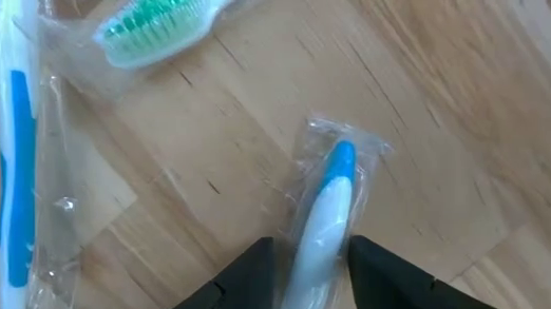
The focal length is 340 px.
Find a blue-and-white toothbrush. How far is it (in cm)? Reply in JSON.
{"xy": [314, 269], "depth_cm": 10.0}
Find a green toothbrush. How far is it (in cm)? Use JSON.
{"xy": [156, 27], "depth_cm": 8.9}
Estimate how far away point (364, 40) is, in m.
0.097
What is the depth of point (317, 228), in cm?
9.9
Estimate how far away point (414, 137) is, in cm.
10.0
